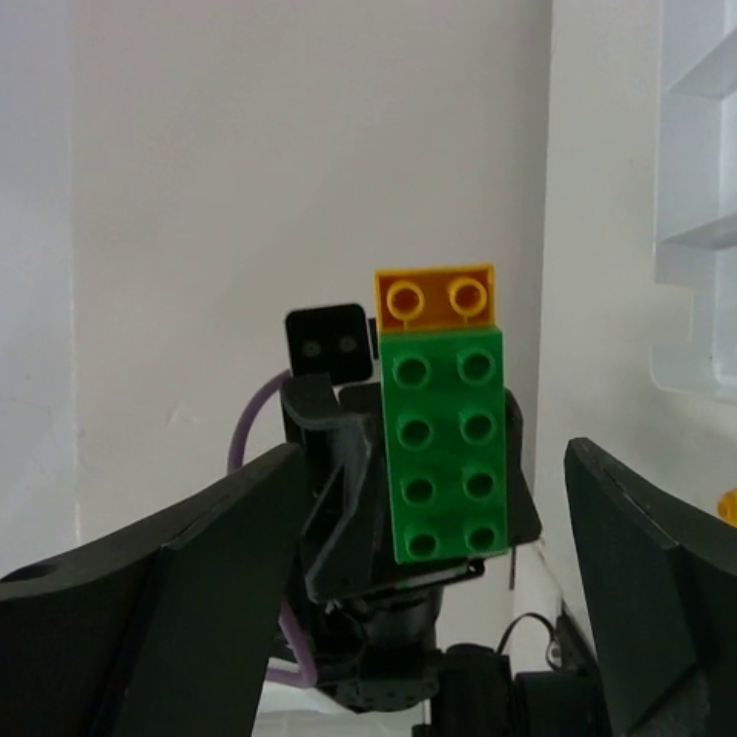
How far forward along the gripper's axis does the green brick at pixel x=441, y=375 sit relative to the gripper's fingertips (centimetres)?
0.6 centimetres.
